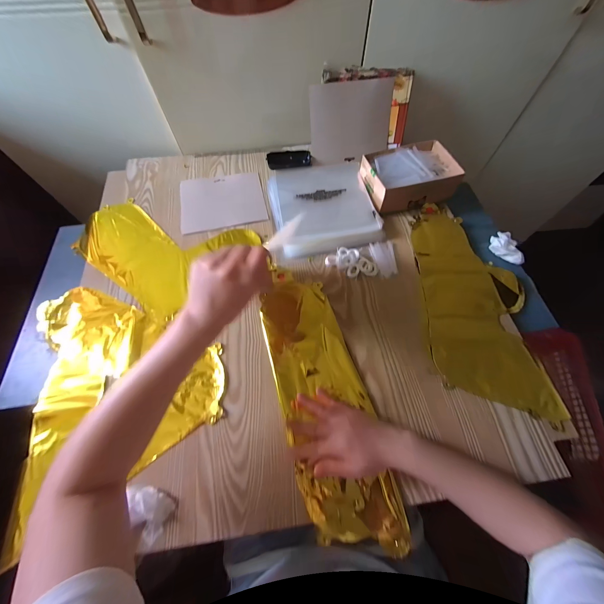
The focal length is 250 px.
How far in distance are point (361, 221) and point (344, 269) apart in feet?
0.359

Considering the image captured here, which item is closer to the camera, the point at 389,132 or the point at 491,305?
the point at 491,305

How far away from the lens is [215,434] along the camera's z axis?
38.9cm

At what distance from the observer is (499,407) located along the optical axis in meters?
0.404

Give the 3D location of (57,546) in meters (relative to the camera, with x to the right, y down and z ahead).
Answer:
(-0.204, 0.204, 0.213)

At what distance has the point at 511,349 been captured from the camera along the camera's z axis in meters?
0.443

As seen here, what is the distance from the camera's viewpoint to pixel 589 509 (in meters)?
0.577

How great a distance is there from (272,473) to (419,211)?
59.2cm

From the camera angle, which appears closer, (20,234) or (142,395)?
(142,395)

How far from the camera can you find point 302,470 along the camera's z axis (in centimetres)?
36.6

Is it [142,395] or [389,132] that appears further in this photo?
[389,132]

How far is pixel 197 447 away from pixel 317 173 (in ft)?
1.984

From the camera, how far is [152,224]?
579mm

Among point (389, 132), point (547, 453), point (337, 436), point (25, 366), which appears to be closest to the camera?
point (337, 436)

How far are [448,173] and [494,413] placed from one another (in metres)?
0.494

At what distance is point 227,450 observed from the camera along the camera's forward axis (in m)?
0.379

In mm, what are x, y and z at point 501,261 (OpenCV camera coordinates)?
(426, -86, 545)

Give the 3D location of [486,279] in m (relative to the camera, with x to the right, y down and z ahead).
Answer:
(0.370, -0.044, 0.510)

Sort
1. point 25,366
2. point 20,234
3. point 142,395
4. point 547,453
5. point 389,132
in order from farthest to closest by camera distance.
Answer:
point 20,234, point 389,132, point 25,366, point 547,453, point 142,395

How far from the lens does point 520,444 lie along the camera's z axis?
15.02 inches

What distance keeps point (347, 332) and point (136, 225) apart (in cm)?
52.3

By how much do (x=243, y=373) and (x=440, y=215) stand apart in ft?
1.747

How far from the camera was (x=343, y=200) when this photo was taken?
0.563 meters
